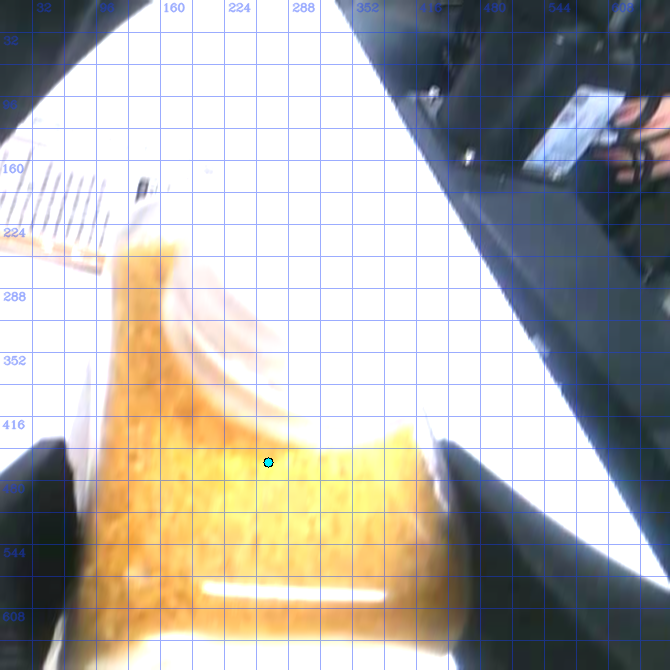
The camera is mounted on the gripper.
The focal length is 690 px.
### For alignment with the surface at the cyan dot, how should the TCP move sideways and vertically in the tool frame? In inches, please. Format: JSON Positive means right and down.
{"right_in": 0.1, "down_in": -0.8}

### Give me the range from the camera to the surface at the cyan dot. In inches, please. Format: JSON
{"answer_in": 3.5}

